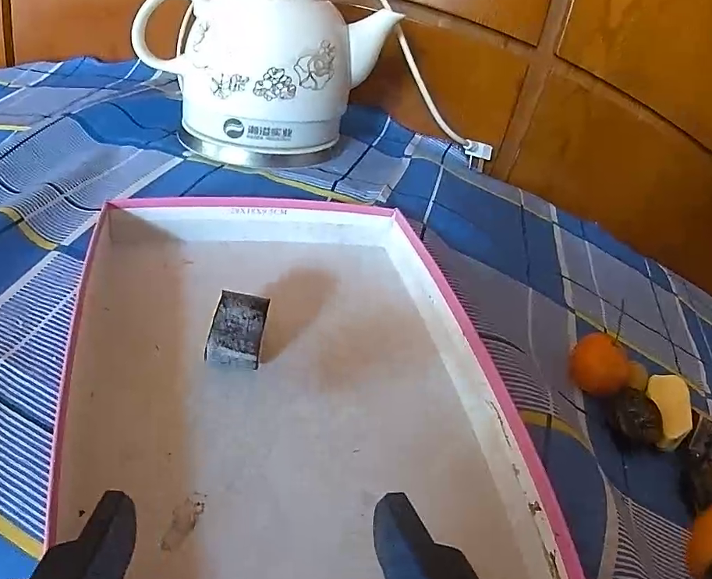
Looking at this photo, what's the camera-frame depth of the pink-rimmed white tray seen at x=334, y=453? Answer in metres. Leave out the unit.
0.193
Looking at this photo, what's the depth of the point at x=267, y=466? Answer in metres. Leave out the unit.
0.180
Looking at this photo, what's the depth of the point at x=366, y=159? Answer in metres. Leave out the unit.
0.460
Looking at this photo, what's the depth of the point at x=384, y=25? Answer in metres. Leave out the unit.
0.381
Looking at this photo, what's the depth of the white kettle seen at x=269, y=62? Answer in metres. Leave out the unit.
0.343
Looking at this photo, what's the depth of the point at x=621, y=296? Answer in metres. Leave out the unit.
0.412
